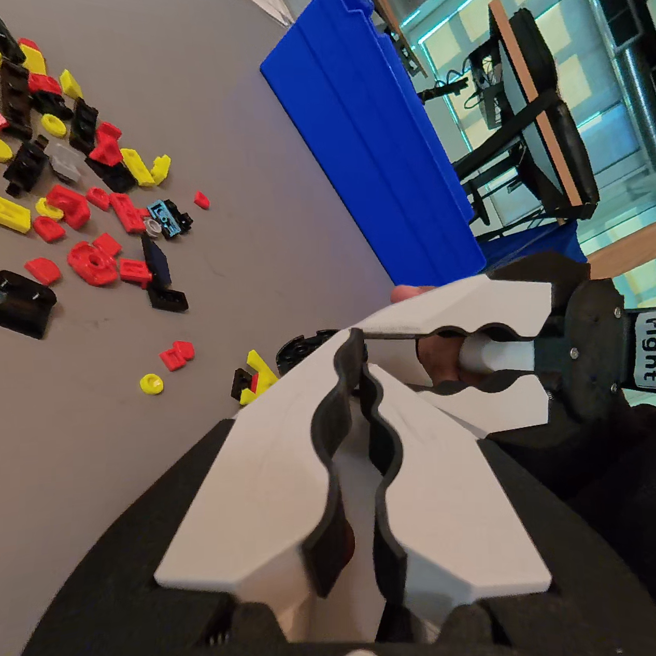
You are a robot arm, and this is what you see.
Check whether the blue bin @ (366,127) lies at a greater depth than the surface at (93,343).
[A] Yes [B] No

[A] Yes

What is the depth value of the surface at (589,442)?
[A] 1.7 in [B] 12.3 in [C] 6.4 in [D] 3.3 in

[B] 12.3 in

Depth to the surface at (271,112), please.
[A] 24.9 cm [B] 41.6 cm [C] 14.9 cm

[B] 41.6 cm

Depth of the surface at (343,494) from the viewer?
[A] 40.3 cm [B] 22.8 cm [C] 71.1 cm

[B] 22.8 cm

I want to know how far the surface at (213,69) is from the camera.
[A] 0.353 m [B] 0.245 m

[A] 0.353 m

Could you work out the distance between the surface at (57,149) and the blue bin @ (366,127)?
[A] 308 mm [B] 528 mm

[A] 308 mm

